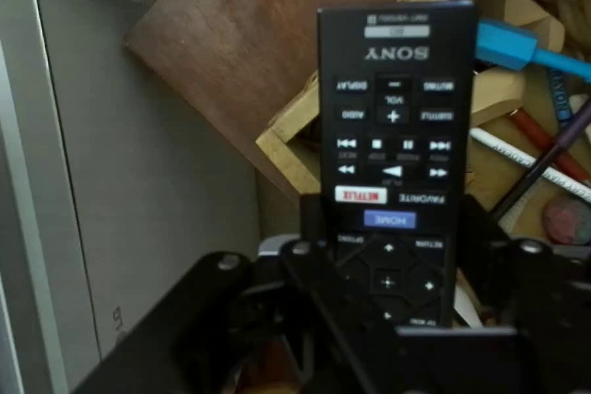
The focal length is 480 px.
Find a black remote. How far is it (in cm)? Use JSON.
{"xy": [396, 48], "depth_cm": 13.7}
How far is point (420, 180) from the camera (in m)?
0.147
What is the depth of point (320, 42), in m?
0.140
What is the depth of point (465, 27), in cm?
13.2
